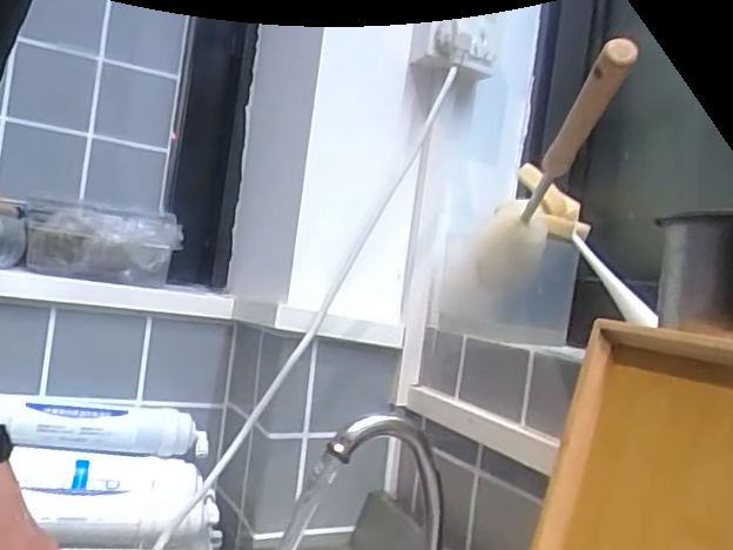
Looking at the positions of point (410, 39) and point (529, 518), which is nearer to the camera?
point (529, 518)

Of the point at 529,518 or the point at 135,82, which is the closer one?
the point at 529,518

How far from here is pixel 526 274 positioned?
2.125ft

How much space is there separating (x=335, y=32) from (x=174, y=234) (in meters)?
0.299

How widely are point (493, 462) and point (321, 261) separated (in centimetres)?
24.8

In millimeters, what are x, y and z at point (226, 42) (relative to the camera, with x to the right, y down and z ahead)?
(-203, -335, 970)

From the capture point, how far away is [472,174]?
0.777 meters

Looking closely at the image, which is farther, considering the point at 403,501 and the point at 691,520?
the point at 403,501

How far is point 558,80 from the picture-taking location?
0.784m

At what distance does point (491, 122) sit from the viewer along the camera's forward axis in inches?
31.38

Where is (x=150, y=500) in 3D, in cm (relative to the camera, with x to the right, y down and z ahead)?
(-22.4, 23.4, 69.8)

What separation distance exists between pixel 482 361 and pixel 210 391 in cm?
34.8

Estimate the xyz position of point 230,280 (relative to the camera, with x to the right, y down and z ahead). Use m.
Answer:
(-0.182, 0.007, 0.901)

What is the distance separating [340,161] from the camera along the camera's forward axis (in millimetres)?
677

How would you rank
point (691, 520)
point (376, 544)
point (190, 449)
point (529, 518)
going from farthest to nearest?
point (190, 449), point (376, 544), point (529, 518), point (691, 520)

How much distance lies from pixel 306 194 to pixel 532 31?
35.9 cm

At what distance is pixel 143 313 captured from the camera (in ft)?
2.588

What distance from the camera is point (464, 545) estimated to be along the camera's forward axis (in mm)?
620

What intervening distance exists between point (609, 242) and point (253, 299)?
0.425 meters

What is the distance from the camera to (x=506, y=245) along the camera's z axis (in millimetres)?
635

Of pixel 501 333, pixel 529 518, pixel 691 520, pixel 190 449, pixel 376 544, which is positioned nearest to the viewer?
pixel 691 520

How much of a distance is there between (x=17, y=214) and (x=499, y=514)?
0.610m

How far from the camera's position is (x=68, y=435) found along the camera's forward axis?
701mm
